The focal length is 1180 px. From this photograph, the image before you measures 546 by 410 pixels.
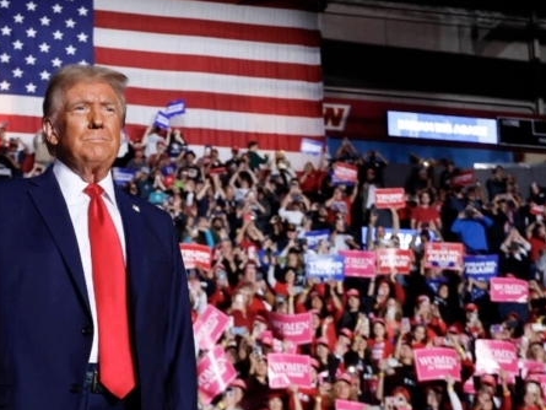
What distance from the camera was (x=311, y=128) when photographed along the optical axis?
1626 centimetres

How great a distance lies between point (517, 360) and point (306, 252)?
2372mm

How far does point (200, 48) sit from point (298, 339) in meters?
7.93

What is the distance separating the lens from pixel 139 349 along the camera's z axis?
2110mm

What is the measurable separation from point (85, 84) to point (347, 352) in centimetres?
694

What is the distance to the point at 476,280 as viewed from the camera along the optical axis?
11197 mm

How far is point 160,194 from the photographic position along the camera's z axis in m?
11.2

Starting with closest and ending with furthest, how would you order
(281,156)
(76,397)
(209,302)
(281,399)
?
(76,397), (281,399), (209,302), (281,156)

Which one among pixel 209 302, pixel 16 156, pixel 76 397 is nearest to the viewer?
pixel 76 397

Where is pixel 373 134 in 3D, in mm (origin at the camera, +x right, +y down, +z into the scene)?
(1489, -1045, 17595)

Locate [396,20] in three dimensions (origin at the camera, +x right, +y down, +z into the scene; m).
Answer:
(2.00, -2.98, 19.19)

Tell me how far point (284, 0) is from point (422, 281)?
259 inches

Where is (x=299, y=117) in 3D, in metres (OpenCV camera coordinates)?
(0.37, -1.20, 16.27)

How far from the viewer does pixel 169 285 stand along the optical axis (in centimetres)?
229

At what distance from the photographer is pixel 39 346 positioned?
6.75 ft

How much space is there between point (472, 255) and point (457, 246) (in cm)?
42

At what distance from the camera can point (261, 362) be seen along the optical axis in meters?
8.16

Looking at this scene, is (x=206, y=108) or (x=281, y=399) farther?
(x=206, y=108)

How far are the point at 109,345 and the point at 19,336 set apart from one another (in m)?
0.16

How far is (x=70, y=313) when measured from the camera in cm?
209

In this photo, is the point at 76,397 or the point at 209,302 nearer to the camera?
the point at 76,397

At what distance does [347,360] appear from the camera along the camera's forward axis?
8966 millimetres

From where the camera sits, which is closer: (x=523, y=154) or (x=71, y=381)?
(x=71, y=381)
